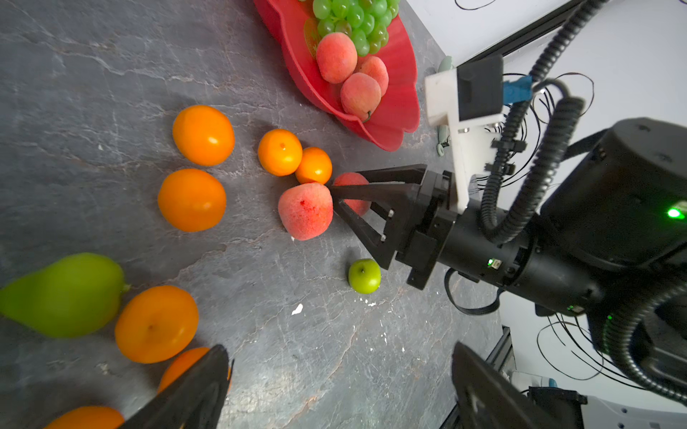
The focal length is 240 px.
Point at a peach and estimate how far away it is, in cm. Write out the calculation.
Location: (337, 54)
Opposite edges: (317, 63), (356, 51)
Apparent size = √((356 − 317)² + (63 − 51)²) = 41 px
Actual size ≈ 4.0 cm
Depth = focal length × actual size / apparent size = 240 × 4.0 / 41 = 23.4 cm
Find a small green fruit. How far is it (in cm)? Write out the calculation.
Location: (363, 271)
Opposite edges: (348, 276), (380, 276)
Apparent size = 380 − 348 = 32 px
Actual size ≈ 3.1 cm
Depth = focal length × actual size / apparent size = 240 × 3.1 / 32 = 23.2 cm
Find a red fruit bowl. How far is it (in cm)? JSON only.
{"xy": [277, 15], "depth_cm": 16.4}
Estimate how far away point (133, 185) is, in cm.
13.1
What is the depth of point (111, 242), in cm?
12.1
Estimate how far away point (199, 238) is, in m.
0.150
